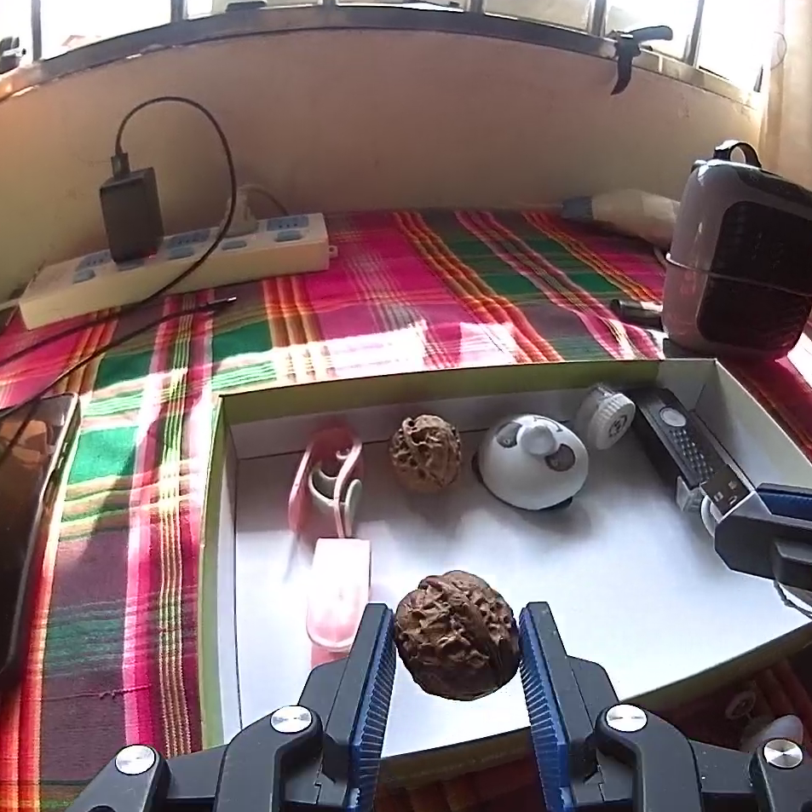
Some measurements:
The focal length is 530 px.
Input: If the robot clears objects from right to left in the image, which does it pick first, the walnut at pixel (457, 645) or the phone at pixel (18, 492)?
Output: the walnut
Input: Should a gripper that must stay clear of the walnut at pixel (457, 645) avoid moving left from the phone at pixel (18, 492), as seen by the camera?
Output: no
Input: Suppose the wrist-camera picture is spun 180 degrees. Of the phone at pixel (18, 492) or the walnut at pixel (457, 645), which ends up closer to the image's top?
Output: the walnut
